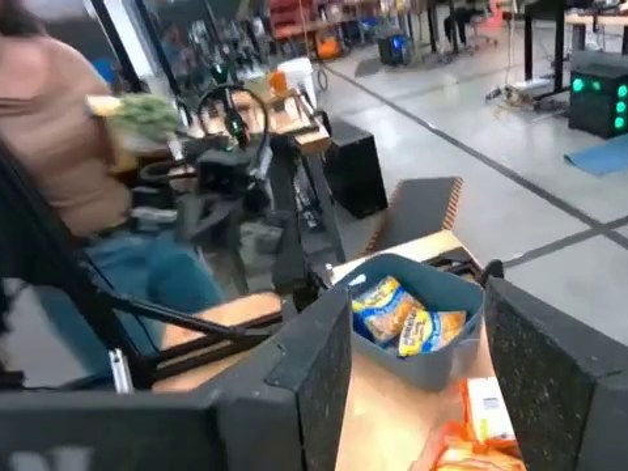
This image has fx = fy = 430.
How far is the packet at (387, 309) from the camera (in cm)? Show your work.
Physical span ≈ 9.8 cm
Endpoints: (372, 288), (401, 327)
Apparent span = sqrt((401 - 372)^2 + (327 - 288)^2) = 49 px
Depth = focal length * physical span / apparent span = 430 * 9.8 / 49 = 86.0 cm
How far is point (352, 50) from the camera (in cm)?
681.6
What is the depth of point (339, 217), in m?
3.27
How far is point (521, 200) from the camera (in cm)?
300.6
